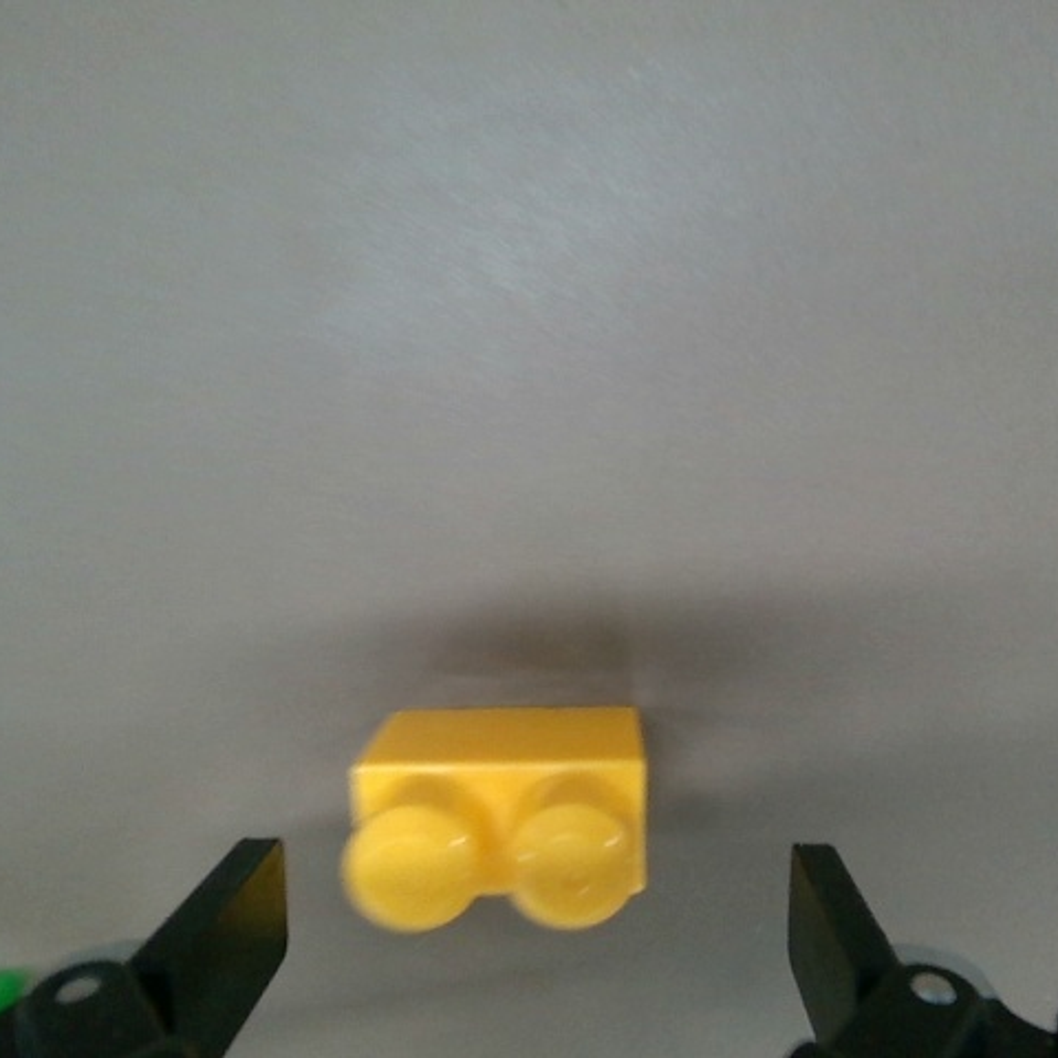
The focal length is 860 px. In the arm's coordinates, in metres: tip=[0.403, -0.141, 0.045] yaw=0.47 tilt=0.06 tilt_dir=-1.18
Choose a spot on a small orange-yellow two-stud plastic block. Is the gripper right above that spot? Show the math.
Small orange-yellow two-stud plastic block: pixel (479, 803)
Going straight down, the gripper lands at: (544, 841)
Offset right in the image: about -0.014 m
Offset up in the image: about 0.003 m
Image right, in the arm's axes = (cos(yaw), sin(yaw)) = (cos(0.47), sin(0.47)) = (0.892, 0.453)
Image up, in the arm's axes = (-sin(yaw), cos(yaw)) = (-0.453, 0.892)
Move = offset right * image right + offset up * image up = -0.014 * (0.892, 0.453) + 0.003 * (-0.453, 0.892) = (-0.014, -0.004) m
Target = tip + move = (0.403, -0.141) + (-0.014, -0.004) = (0.389, -0.145) m
Distance to move = sqrt((-0.014)^2 + (-0.004)^2) = 0.015 m
Lined up (within 0.02 m)? 0.015 < 0.02, so yes
